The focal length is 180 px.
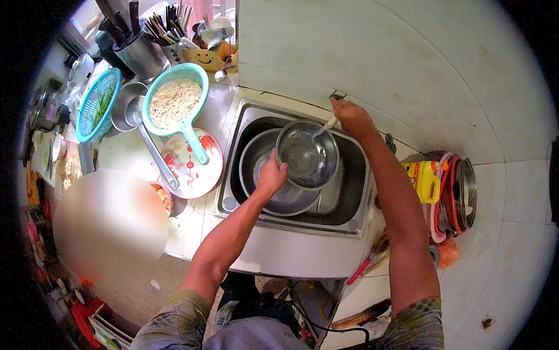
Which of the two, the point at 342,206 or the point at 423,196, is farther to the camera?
the point at 342,206

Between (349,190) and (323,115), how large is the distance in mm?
367

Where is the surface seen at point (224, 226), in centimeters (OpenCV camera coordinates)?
(-14.2, 9.5, 35.5)

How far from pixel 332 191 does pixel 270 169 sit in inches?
14.95

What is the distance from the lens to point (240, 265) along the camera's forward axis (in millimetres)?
532

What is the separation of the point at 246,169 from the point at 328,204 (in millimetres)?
379

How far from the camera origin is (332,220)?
775 millimetres

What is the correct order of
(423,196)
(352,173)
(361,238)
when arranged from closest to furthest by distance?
(423,196) → (361,238) → (352,173)

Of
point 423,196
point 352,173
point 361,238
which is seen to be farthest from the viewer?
point 352,173

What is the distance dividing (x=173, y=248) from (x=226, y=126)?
17.35 inches

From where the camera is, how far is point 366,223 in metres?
0.629

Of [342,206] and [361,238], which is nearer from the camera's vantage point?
[361,238]

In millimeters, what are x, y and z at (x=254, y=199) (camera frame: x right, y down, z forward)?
(-85, 43, 418)

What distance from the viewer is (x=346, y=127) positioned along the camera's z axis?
0.408 m

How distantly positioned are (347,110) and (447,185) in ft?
1.532

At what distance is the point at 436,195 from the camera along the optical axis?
434 millimetres

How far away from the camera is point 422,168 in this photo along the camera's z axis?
1.625 feet

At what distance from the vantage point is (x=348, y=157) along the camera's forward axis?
30.23 inches

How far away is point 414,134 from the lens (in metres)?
0.563

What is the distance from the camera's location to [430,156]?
72.6 centimetres

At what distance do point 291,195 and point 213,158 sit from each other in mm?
311

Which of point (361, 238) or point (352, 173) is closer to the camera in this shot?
point (361, 238)

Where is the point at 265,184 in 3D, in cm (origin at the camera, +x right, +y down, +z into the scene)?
(-6.3, 0.8, 44.3)
